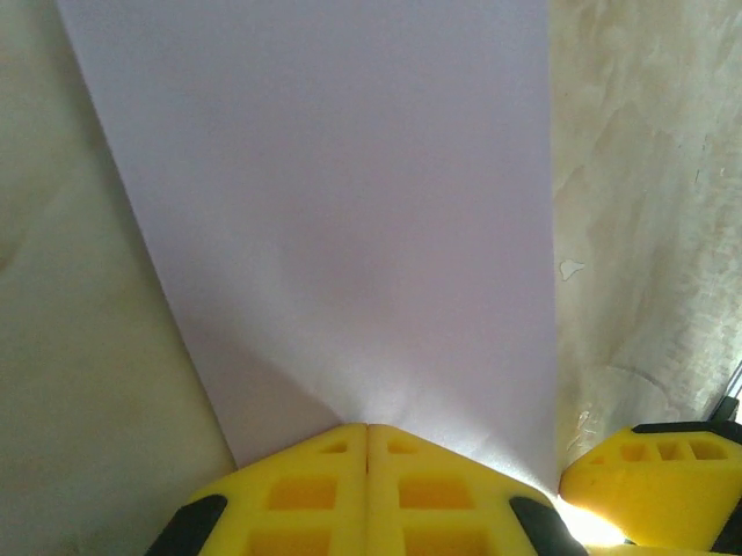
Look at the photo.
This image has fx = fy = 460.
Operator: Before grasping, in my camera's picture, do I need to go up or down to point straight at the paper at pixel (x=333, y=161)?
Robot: Direction: up.
